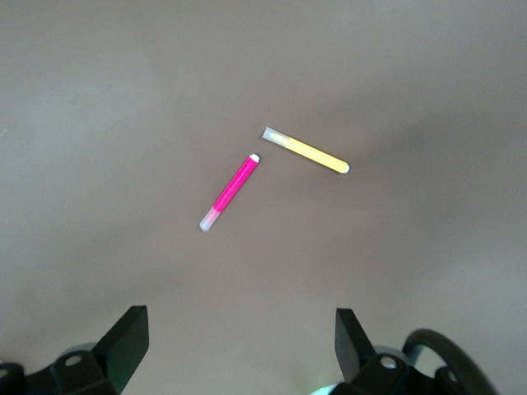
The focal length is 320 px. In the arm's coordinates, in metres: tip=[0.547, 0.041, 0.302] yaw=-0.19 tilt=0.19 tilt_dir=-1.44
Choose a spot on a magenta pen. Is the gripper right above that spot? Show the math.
Magenta pen: pixel (251, 162)
Where the gripper would land: (242, 178)
Offset right in the picture ≈ 0.014 m
Offset up in the picture ≈ 0.023 m
Picture right, in the arm's axes = (cos(yaw), sin(yaw)) = (cos(-0.19), sin(-0.19)) = (0.982, -0.189)
Picture up, in the arm's axes = (-sin(yaw), cos(yaw)) = (0.189, 0.982)
Move = offset right · picture right + offset up · picture up = 0.014 · (0.982, -0.189) + 0.023 · (0.189, 0.982) = (0.018, 0.020) m
New position = tip + move = (0.547, 0.041) + (0.018, 0.020) = (0.565, 0.061) m
Length of the move = √(0.018² + 0.020²) = 0.027 m
Lined up (within 0.02 m)? 0.027 ≥ 0.02, so no
